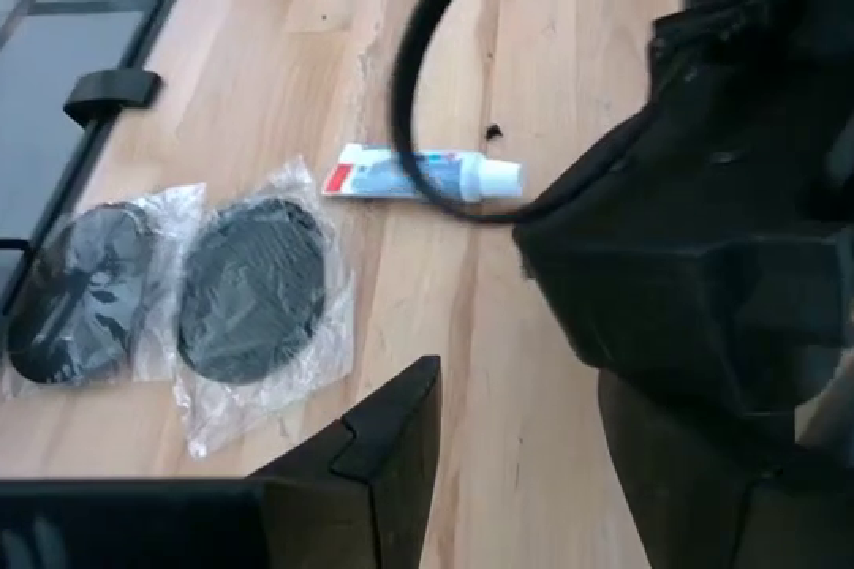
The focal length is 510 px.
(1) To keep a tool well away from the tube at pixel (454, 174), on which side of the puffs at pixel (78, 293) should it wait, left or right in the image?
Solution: left
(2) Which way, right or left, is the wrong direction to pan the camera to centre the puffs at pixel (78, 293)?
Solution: right
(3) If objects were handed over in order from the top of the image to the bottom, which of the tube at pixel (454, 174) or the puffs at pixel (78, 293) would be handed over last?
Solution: the puffs
